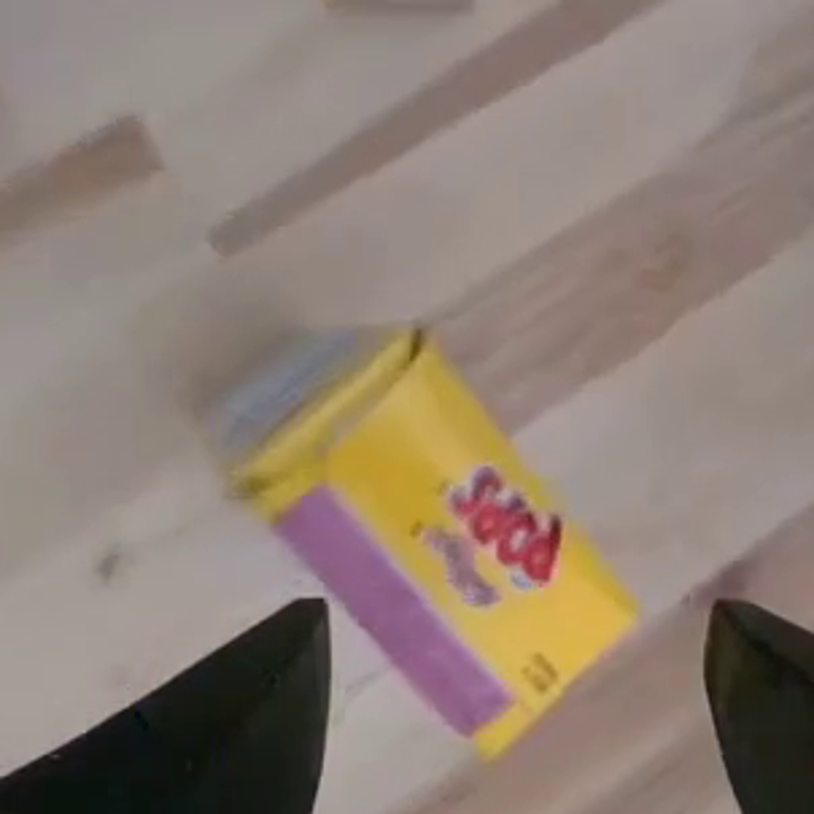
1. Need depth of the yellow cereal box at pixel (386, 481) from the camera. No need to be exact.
Looks like 0.14 metres.
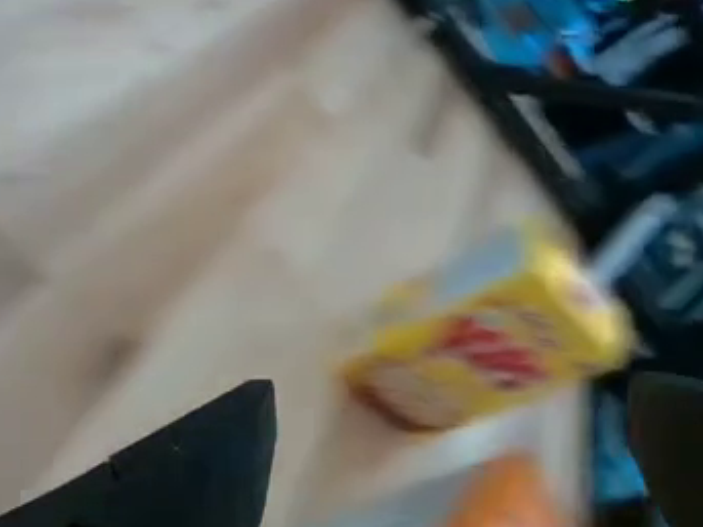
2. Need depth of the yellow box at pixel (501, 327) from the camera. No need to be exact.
Looks like 0.30 metres.
